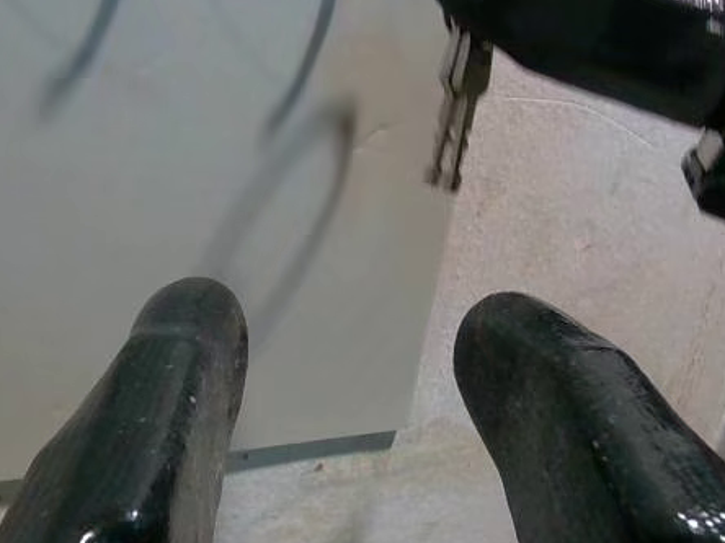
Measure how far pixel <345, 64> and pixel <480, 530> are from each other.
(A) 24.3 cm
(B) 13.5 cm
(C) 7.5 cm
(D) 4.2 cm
A
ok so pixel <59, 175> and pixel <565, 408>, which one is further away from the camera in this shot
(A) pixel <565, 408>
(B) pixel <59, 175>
B
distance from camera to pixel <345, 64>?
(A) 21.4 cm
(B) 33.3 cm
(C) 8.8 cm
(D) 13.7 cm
A
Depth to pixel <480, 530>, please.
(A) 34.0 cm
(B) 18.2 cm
A
